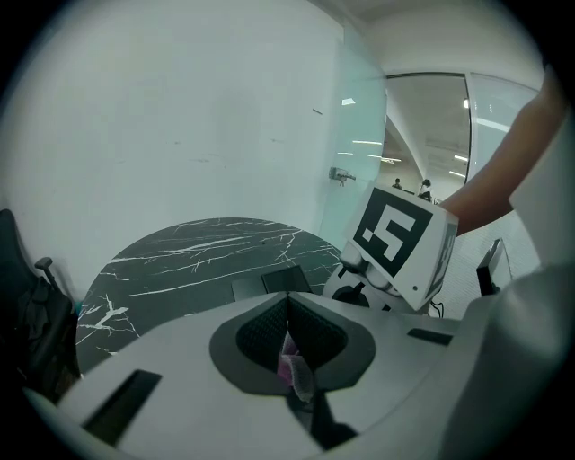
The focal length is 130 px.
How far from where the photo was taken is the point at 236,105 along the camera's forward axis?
50.9 cm

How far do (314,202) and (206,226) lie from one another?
29.26 inches

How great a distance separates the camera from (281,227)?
63.8 cm

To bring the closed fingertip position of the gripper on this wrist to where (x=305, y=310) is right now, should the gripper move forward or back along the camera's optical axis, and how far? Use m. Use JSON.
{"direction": "back", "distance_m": 0.032}

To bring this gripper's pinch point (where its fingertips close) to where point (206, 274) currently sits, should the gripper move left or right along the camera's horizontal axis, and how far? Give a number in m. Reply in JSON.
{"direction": "left", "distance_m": 0.213}

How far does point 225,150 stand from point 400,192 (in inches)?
28.47

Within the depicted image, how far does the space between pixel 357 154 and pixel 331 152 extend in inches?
13.00

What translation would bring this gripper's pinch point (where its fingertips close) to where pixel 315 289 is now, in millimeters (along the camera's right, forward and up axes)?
(62, 202, -99)

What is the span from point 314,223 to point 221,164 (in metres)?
0.781

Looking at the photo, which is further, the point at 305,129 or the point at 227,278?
the point at 305,129

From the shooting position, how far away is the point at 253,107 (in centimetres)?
55.3

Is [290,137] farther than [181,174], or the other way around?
[290,137]

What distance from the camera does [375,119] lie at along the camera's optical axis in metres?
0.994

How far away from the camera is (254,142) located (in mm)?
637

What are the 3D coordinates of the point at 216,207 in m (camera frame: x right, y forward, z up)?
(-0.367, 0.646, 0.108)

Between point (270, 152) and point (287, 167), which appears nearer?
point (270, 152)

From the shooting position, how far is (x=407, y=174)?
3.473m

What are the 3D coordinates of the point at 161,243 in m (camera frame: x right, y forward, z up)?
(-0.443, 0.373, -0.053)

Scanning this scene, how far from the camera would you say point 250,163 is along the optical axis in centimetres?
66.7

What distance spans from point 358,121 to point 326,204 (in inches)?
31.63

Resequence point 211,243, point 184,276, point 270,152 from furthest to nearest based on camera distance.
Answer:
point 270,152 > point 211,243 > point 184,276

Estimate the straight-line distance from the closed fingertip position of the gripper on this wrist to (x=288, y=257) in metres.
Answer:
0.321

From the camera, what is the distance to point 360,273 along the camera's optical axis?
4.86 inches

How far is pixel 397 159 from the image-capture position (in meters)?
3.690

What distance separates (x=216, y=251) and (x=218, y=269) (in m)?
0.087

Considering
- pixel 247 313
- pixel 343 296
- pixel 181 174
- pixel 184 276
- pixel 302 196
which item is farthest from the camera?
pixel 302 196

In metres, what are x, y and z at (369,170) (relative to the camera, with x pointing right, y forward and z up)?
(0.846, 1.208, 0.597)
